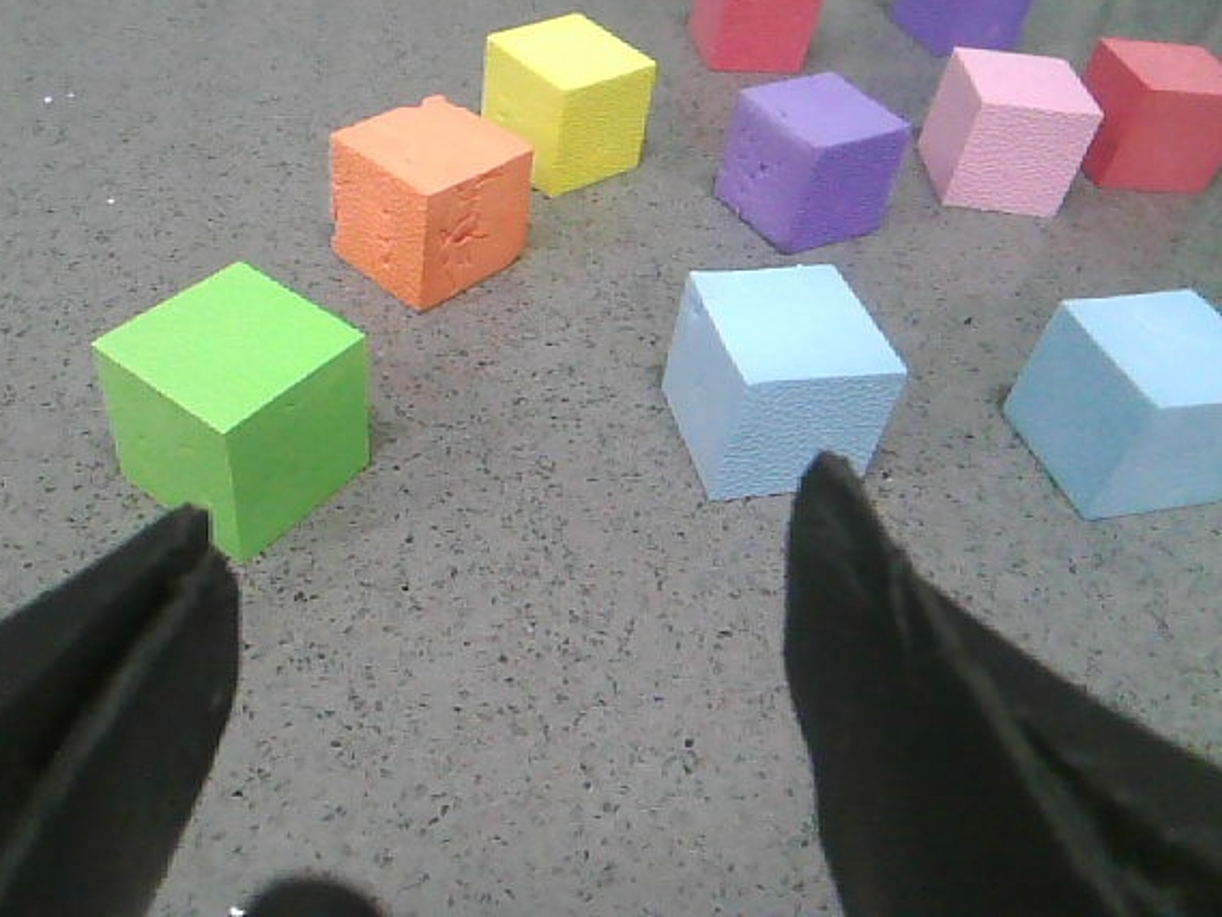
Tell me how wide the green cube at (237, 381) is. (Unit: metres) -> 0.091 m.
